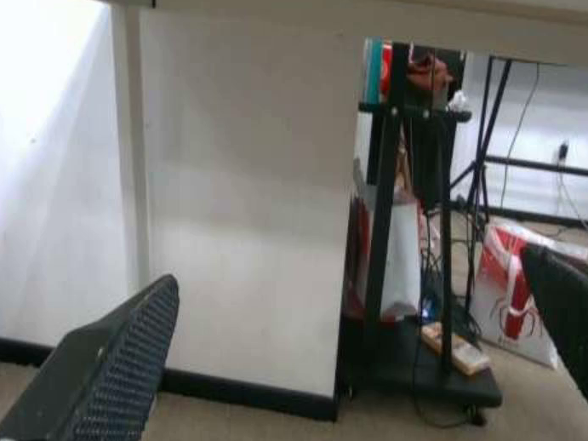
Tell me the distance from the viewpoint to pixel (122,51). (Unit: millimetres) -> approx. 757 mm
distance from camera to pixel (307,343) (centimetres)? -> approx. 95.0 cm
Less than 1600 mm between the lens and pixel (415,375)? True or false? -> true
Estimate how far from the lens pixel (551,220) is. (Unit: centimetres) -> approx. 276.5 cm
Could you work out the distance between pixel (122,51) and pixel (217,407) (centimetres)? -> approx. 61.8 cm
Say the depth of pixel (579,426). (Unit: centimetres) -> approx. 103.1 cm
